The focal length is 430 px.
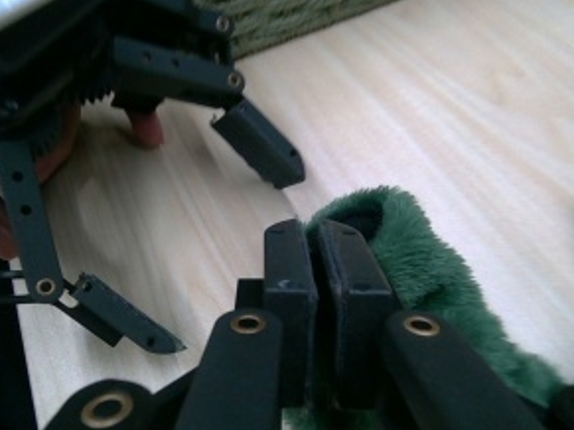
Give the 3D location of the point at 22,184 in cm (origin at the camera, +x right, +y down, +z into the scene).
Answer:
(-7.8, -0.9, 12.3)

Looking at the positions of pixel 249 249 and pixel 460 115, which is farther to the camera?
pixel 460 115

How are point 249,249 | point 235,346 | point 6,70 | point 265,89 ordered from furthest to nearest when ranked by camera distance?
point 265,89
point 249,249
point 6,70
point 235,346

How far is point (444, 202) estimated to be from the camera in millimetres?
185

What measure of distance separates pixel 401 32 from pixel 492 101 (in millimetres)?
68

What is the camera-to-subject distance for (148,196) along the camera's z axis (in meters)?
0.199

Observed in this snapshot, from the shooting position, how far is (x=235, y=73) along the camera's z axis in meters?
0.167

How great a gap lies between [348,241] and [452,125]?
5.56 inches

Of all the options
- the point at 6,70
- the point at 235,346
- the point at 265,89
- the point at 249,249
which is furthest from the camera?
the point at 265,89

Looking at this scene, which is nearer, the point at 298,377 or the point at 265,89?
the point at 298,377

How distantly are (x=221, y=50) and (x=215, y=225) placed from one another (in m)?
0.073

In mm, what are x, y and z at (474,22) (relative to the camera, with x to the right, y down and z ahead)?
(104, -107, 245)

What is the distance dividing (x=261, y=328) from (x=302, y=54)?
0.207 meters

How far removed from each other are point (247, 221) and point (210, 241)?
0.018 meters

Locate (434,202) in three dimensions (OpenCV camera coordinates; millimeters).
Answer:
(63, -5, 185)

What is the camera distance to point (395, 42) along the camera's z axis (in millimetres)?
241

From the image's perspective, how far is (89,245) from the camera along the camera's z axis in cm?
18.8

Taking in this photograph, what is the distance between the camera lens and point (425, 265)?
0.338ft

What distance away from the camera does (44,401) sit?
15.2cm

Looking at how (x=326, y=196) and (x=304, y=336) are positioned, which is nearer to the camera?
(x=304, y=336)

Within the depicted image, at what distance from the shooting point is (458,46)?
23.5 centimetres

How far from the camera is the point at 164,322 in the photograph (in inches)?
6.55

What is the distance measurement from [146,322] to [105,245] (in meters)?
0.065
